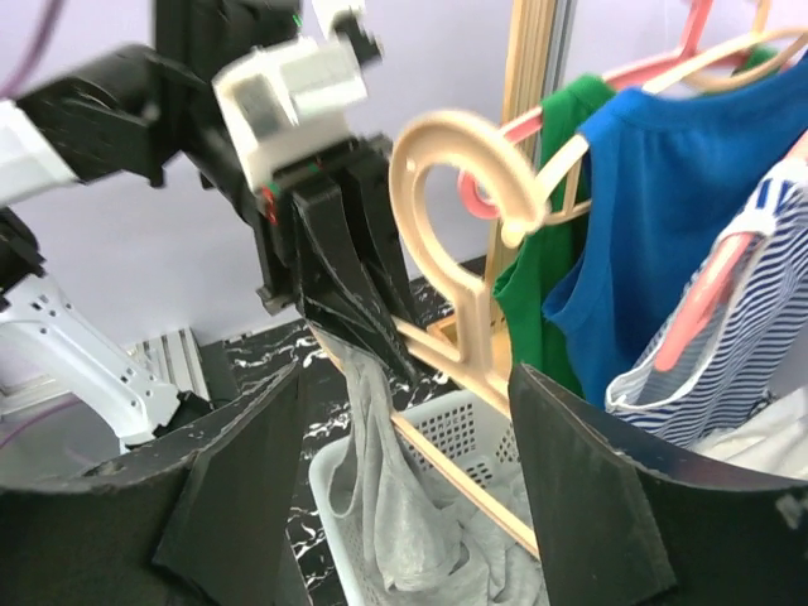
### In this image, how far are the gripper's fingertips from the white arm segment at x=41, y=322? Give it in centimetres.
43.5 cm

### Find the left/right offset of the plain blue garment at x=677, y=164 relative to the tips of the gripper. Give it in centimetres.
21.9 cm to the right

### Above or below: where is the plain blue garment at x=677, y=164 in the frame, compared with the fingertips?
above

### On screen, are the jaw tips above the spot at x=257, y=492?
yes

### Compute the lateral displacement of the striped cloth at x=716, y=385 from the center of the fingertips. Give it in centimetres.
24.6 cm to the right

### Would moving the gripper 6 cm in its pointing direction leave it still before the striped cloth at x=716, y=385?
yes

